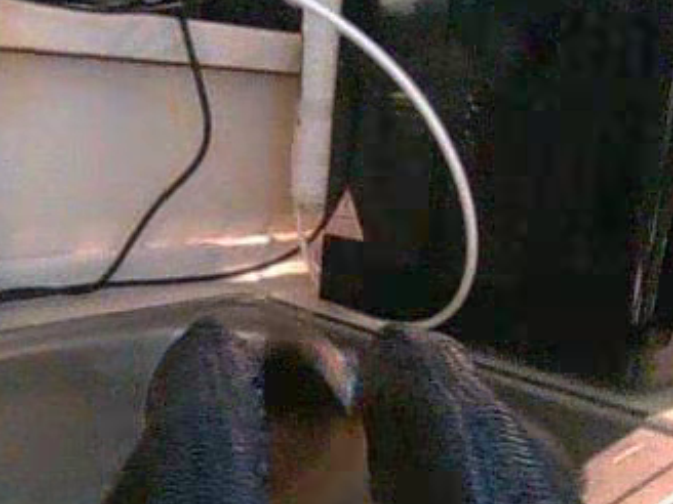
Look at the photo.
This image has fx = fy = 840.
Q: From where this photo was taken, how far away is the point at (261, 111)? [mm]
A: Approximately 823 mm.
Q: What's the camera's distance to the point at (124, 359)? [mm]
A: Approximately 608 mm.
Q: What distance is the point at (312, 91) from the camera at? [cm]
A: Approximately 73.4 cm.
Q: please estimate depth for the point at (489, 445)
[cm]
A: Approximately 7.2 cm.
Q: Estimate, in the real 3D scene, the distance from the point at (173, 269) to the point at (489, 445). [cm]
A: Approximately 70.4 cm.
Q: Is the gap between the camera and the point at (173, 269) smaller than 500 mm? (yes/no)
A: No.
